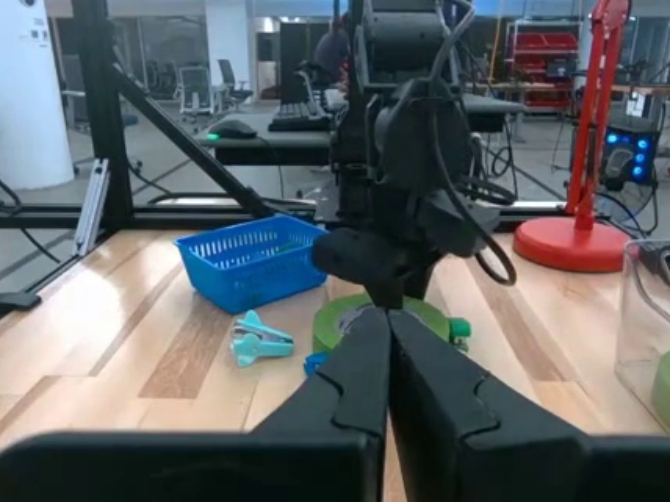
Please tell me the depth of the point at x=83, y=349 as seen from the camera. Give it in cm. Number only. 45.6
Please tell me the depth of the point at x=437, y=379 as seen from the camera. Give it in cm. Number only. 7.3
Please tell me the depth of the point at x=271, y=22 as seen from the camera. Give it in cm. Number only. 412.5
